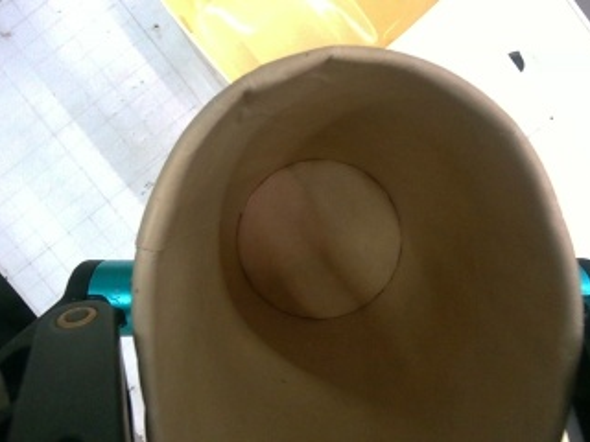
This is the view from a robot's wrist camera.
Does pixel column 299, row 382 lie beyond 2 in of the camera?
Yes

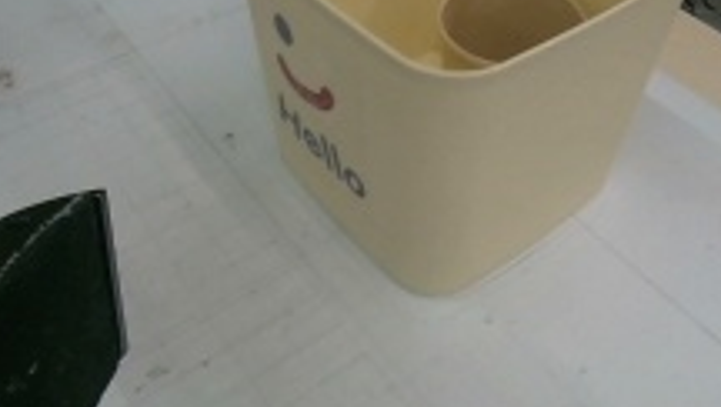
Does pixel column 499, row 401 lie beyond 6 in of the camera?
Yes

